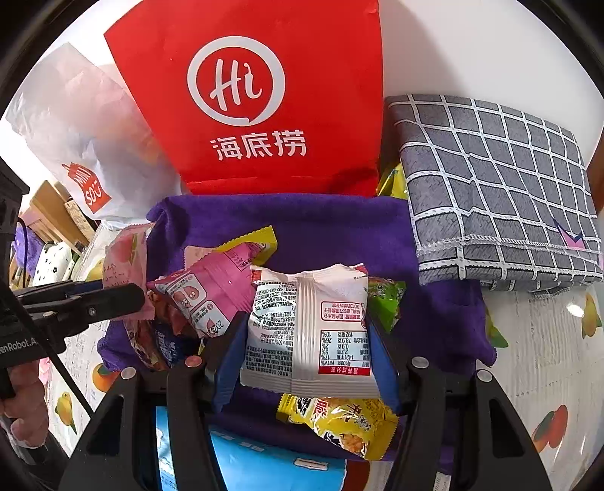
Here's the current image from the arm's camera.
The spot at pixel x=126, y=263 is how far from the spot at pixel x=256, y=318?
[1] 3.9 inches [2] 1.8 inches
1
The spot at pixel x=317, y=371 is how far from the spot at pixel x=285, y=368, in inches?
0.6 inches
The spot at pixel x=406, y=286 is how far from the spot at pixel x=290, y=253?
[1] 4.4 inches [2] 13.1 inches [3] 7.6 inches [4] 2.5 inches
1
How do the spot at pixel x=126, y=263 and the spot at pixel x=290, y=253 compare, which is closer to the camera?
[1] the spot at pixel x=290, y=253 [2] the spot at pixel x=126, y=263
2
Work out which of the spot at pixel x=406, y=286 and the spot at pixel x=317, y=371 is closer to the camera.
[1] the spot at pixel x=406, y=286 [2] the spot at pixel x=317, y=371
2
